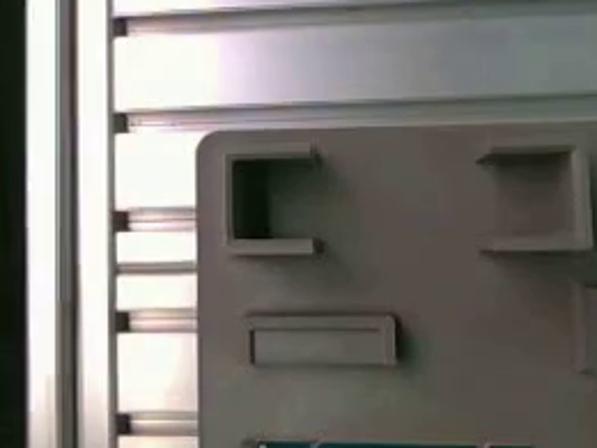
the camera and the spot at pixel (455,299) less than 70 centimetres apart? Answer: yes
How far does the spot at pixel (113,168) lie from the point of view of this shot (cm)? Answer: about 36.6 centimetres
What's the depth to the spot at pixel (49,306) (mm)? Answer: about 364 millimetres
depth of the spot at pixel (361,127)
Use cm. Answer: about 35.4 centimetres
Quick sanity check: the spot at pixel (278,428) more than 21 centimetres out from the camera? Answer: yes
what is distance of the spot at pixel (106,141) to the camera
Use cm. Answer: about 36.4 centimetres
